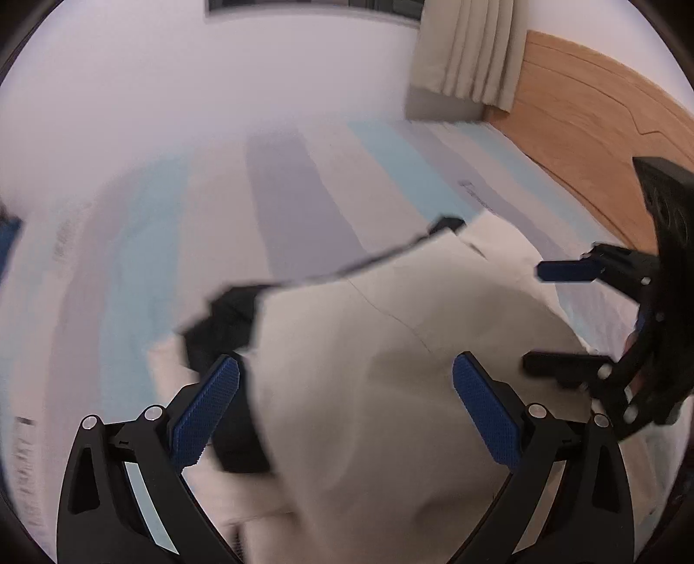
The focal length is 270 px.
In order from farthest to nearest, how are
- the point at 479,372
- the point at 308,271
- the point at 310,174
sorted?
1. the point at 310,174
2. the point at 308,271
3. the point at 479,372

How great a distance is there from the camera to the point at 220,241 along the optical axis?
1.366 feet

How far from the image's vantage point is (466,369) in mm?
99

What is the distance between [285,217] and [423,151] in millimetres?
441

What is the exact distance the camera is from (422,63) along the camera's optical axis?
0.64 meters

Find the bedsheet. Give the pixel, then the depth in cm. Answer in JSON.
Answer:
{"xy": [304, 187], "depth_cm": 51.3}

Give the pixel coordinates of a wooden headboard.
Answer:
(586, 122)

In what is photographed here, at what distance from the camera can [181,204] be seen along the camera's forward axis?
1.526 ft

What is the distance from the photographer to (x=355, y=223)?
462 mm

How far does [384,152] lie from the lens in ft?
2.02

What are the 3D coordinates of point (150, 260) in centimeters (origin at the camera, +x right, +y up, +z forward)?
(-33.9, 4.1, 37.1)

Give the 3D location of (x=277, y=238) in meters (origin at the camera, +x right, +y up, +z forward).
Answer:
(-0.114, 0.077, 0.431)

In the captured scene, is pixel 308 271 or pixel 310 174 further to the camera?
pixel 310 174

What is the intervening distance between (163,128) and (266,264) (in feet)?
1.99

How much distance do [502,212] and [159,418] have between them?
648mm

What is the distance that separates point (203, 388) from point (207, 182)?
0.57 metres

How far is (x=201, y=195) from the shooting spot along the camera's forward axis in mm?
485

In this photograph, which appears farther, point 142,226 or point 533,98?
point 533,98

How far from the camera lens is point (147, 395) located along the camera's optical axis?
0.768 feet
